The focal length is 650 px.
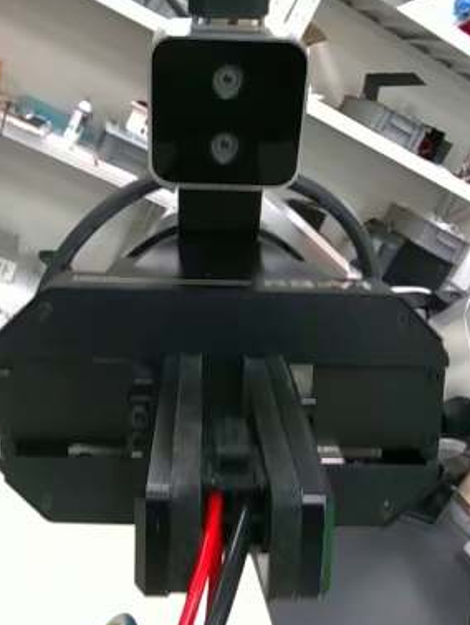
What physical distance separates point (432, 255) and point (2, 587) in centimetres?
260.4

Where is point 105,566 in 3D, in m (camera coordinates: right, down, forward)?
(-0.147, 0.286, 0.743)

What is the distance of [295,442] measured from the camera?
13.1 centimetres

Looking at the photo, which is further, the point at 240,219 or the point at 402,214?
the point at 402,214

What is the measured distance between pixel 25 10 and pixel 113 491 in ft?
8.727

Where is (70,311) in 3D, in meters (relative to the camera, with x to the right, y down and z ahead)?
(-0.042, 0.000, 0.163)

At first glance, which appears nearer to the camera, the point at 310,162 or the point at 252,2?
the point at 252,2

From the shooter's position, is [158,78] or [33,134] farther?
[33,134]

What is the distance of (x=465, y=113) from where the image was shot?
10.204ft

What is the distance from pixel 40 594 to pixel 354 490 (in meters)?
0.583

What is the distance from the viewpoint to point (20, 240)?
2.659 meters

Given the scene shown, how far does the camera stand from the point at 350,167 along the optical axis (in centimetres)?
309.1

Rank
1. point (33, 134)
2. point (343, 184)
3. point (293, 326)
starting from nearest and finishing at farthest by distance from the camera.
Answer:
point (293, 326), point (33, 134), point (343, 184)

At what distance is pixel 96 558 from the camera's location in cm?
74.6

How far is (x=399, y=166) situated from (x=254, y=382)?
3.183 m

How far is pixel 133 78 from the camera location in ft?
8.479

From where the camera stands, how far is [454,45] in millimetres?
2606

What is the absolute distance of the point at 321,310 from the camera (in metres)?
0.163

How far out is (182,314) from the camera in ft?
0.538

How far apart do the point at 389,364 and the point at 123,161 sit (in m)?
2.442

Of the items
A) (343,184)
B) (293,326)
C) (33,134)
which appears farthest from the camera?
(343,184)

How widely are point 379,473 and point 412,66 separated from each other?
310.4 centimetres

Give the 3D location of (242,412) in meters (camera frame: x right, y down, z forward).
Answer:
(0.002, 0.022, 0.148)
